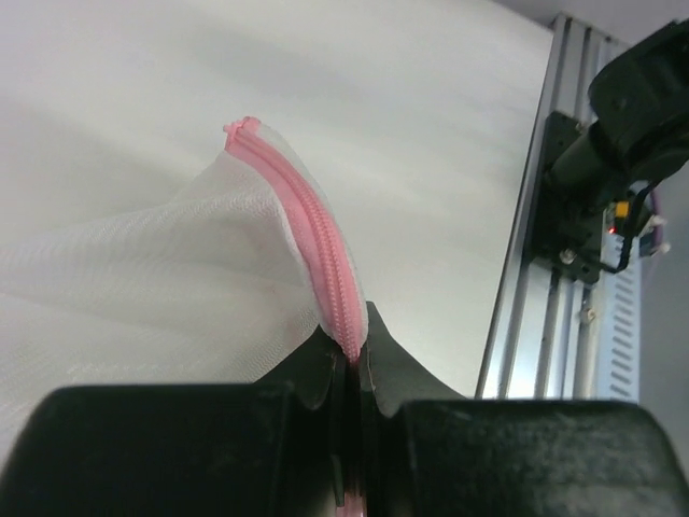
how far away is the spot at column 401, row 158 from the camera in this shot Somewhere near 37.8 cm.
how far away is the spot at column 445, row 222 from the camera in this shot Somewhere near 36.0 cm.
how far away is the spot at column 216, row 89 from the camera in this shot Somewhere near 35.8 cm.
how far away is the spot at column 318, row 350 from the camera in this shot Somewhere near 9.8 cm.
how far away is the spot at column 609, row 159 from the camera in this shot Somewhere near 34.0 cm.
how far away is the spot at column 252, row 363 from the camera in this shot Somewhere near 25.5 cm.
